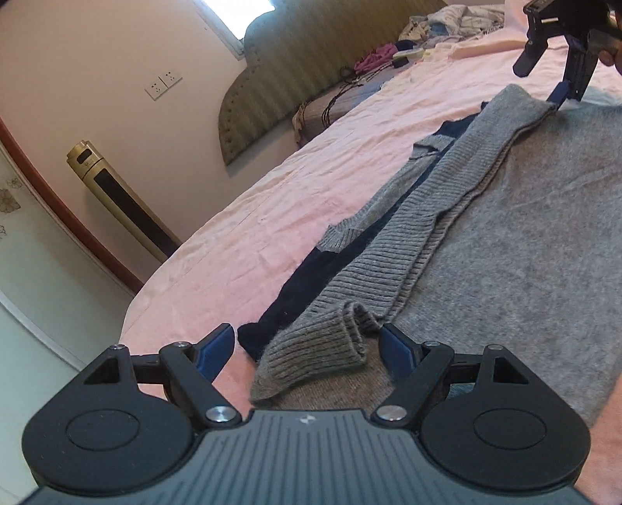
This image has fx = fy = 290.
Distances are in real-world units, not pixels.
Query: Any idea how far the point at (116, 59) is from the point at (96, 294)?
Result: approximately 109.9 centimetres
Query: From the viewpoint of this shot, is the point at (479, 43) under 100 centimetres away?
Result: yep
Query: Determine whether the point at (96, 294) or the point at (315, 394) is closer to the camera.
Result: the point at (315, 394)
